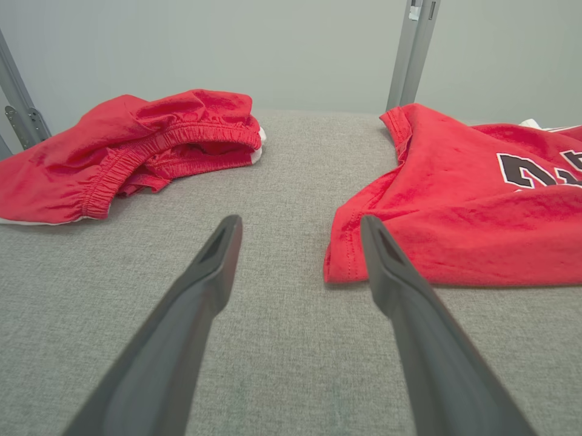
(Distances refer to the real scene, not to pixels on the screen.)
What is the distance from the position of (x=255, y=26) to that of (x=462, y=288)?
68.6cm

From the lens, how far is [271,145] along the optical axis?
0.34 metres

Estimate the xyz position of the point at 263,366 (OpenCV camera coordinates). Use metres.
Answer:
(-0.015, 0.083, 0.167)

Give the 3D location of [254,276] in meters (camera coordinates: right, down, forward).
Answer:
(-0.025, 0.040, 0.205)

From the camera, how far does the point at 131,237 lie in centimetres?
23.0

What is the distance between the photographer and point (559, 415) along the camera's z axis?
0.15 m

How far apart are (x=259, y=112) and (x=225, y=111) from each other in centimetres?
14.9

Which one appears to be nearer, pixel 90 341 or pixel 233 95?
pixel 90 341

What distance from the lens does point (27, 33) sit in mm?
671

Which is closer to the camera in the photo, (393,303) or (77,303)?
(393,303)

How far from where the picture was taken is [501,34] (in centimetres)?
63.2

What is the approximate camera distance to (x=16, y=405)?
151 millimetres

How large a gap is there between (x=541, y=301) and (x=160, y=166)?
0.31 m

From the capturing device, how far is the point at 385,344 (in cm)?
17.4

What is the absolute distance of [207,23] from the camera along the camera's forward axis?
0.65 meters

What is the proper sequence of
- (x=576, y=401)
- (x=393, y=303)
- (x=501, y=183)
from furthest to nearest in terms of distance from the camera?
(x=501, y=183)
(x=576, y=401)
(x=393, y=303)

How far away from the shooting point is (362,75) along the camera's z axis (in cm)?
70.3

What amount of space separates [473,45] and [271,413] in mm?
825

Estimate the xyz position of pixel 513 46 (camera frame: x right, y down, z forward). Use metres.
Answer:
(0.511, -0.396, 0.645)

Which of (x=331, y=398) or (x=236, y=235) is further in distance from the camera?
(x=331, y=398)

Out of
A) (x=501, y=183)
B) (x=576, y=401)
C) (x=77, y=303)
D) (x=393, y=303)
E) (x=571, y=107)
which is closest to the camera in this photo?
(x=393, y=303)

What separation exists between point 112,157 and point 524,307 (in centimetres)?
32.5

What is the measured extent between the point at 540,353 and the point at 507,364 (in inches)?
0.92
